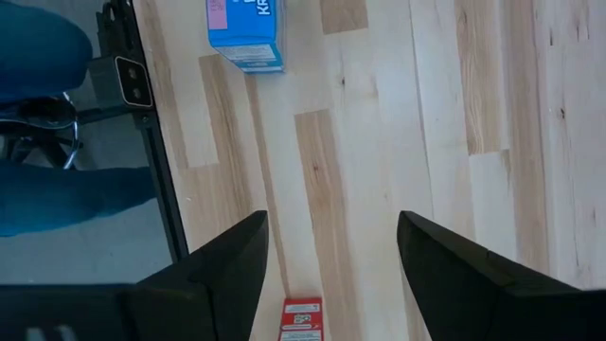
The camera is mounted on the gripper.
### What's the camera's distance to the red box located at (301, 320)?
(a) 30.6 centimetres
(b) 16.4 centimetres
a

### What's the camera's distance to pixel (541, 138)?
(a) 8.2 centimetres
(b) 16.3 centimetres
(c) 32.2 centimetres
c

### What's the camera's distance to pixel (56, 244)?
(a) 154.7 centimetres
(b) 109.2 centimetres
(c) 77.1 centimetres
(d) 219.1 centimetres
b

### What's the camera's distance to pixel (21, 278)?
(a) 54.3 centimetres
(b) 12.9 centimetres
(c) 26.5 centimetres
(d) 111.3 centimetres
d

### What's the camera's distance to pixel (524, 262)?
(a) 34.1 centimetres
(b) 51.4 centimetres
a

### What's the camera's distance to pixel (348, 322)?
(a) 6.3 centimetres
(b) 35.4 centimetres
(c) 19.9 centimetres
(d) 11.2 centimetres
b

